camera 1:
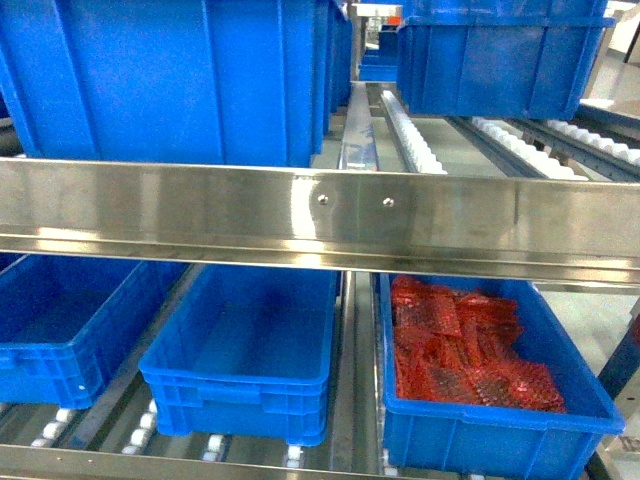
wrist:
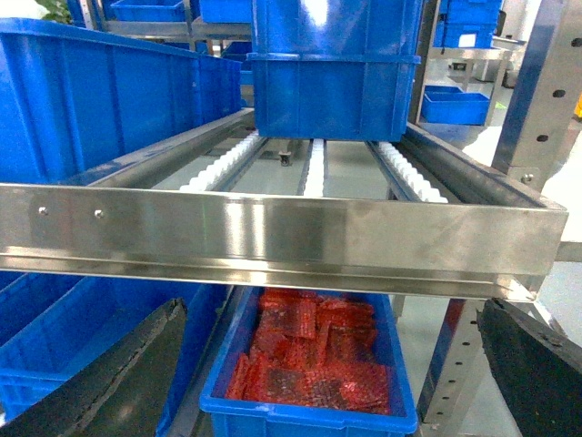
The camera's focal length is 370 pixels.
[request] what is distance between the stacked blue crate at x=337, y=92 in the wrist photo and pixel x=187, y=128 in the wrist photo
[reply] ~33.0 cm.
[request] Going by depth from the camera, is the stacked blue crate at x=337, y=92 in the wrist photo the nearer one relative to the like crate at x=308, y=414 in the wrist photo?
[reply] No.
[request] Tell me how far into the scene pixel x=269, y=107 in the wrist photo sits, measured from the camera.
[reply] ~79.1 cm.
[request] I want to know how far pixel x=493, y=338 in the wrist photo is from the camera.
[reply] ~9.3 cm.
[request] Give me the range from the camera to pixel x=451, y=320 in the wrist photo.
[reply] ~59.9 cm.
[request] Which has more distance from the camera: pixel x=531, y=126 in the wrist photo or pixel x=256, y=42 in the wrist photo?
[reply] Pixel x=256, y=42 in the wrist photo.
